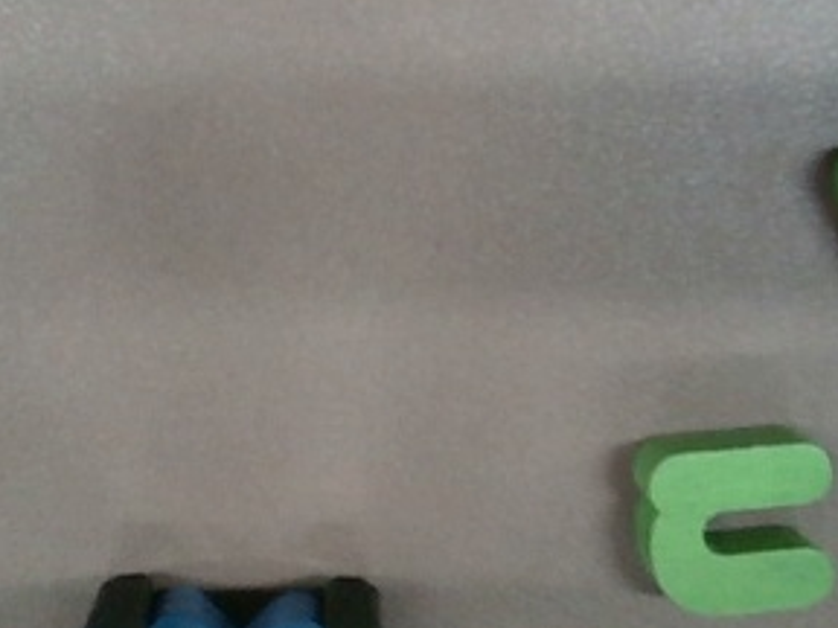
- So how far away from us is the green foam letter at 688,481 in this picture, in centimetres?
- 15 centimetres.
